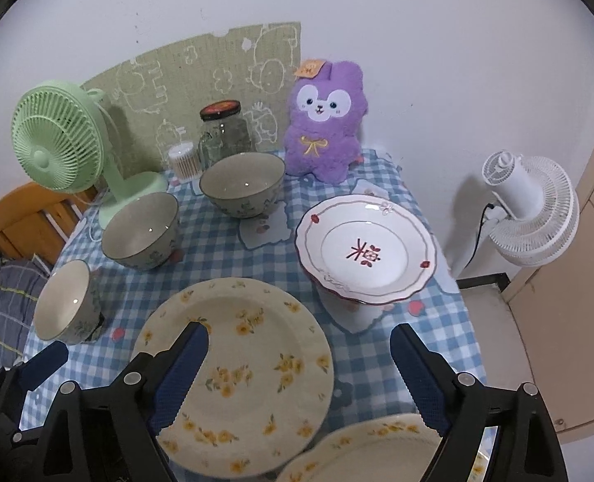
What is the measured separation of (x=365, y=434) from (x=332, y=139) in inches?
15.40

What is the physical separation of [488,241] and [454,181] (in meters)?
0.417

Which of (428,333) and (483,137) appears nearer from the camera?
(428,333)

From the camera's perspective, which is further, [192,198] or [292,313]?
[192,198]

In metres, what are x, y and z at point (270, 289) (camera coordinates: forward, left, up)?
(0.261, 0.028, -0.050)

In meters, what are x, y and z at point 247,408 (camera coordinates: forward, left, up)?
(0.198, 0.047, -0.156)

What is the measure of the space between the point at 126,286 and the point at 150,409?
32.6cm

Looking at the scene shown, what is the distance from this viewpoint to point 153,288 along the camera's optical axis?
30.5 cm

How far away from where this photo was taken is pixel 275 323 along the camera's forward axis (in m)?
0.243

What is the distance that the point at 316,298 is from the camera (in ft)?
0.936

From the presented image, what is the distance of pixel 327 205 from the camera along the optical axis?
348 mm

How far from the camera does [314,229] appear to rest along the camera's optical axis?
1.071 ft

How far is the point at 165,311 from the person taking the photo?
24.4 cm

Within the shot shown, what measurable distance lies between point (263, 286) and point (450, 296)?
22.7cm

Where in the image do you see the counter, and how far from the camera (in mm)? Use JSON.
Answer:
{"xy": [226, 246], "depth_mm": 348}

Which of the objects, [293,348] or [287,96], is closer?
[293,348]

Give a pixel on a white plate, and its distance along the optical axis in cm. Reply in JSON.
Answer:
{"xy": [367, 250], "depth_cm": 32.1}

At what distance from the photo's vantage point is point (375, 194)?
39.9cm

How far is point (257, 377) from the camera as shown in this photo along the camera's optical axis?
220mm
